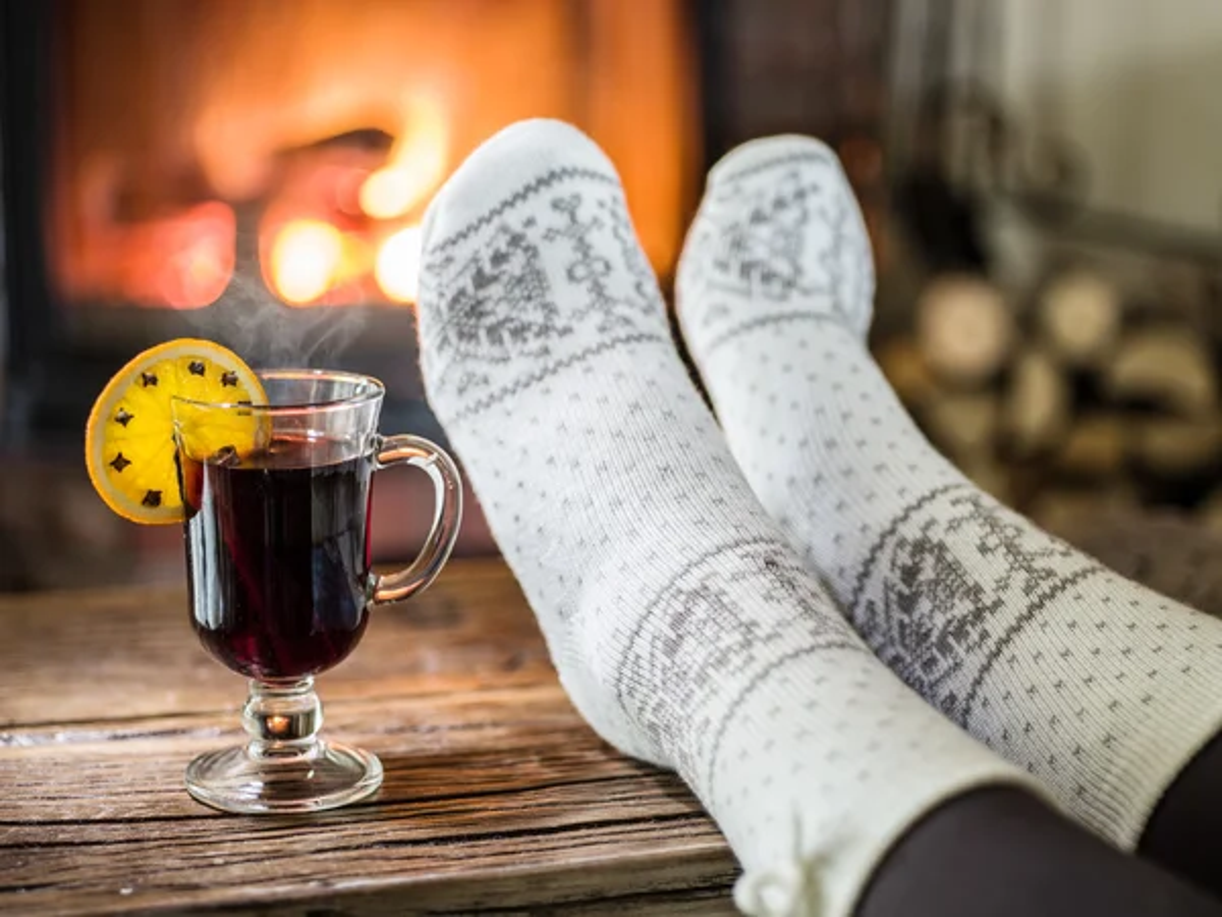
The spot at 673,530 lies at roughly 825 mm from the camera.
A straight line from the mulled wine seen at 280,555 to the glass foot base seen at 284,779 would be 80 mm long.
The mulled wine seen at 280,555 has a depth from the camera of 784 mm.
From the lens, the glass foot base seen at 284,779 is about 805 mm away.
The picture puts the spot at 249,577 at a depth of 786 mm.
